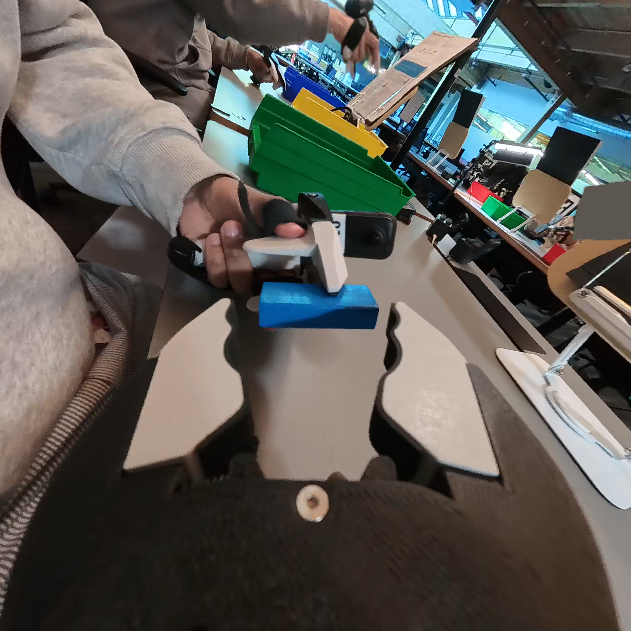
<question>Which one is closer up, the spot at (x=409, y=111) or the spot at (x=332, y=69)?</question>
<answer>the spot at (x=409, y=111)</answer>
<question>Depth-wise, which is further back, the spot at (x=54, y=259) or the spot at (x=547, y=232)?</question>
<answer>the spot at (x=547, y=232)</answer>
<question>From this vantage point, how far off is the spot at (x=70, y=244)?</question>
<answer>1005 mm</answer>
